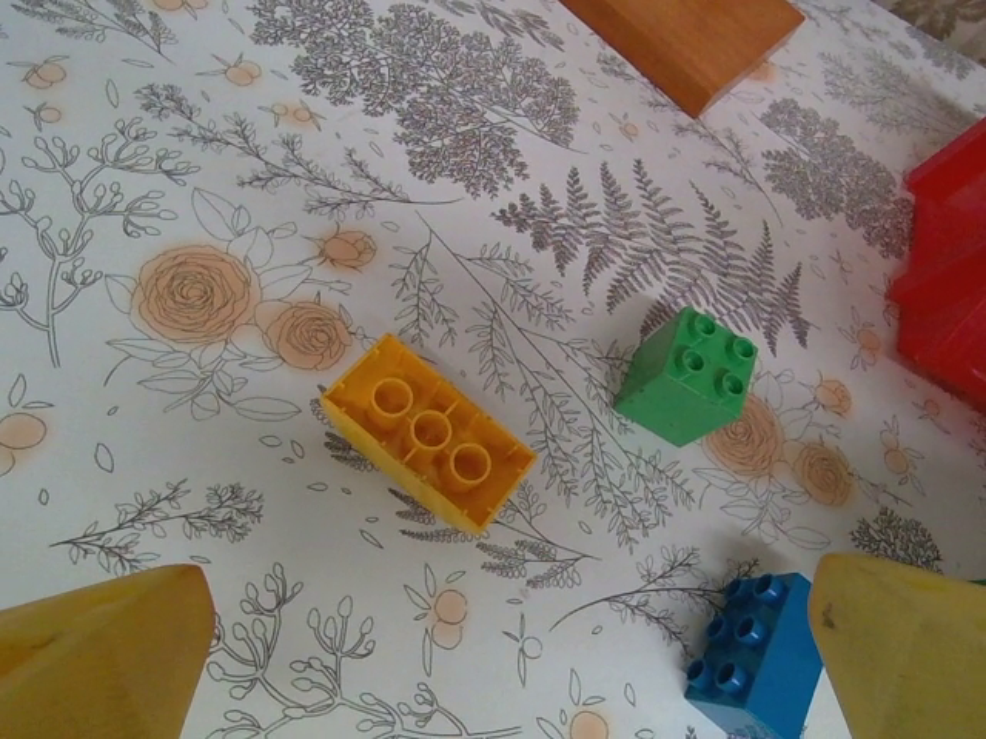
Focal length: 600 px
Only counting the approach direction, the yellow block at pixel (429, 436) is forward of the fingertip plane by 98 mm.
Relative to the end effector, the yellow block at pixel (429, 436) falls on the left.
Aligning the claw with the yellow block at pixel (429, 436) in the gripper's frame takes 25 mm to the left and 33 mm down.
